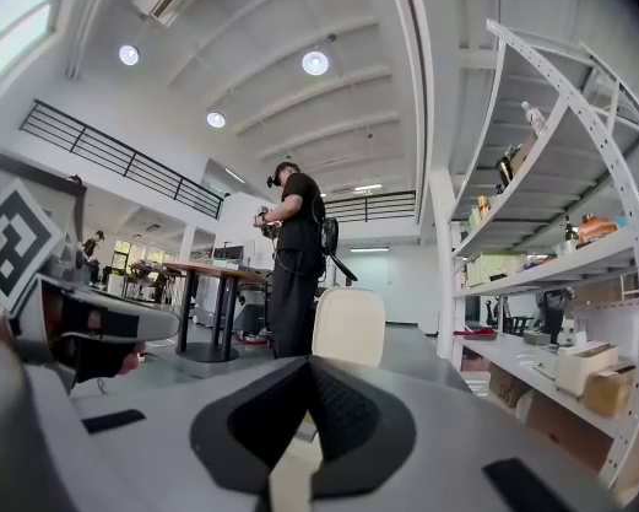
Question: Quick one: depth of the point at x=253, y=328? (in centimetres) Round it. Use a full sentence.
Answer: The z-distance from the camera to the point at x=253, y=328 is 189 cm.

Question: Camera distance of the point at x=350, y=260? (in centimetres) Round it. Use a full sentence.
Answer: The distance from the camera to the point at x=350, y=260 is 523 cm.

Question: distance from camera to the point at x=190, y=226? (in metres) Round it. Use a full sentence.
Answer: From where the picture was taken, the point at x=190, y=226 is about 4.72 m away.

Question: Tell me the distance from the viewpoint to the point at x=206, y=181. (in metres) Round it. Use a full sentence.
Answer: The estimated depth of the point at x=206, y=181 from the camera is 5.74 m.

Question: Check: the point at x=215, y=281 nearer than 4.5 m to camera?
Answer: yes

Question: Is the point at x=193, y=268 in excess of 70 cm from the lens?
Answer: yes

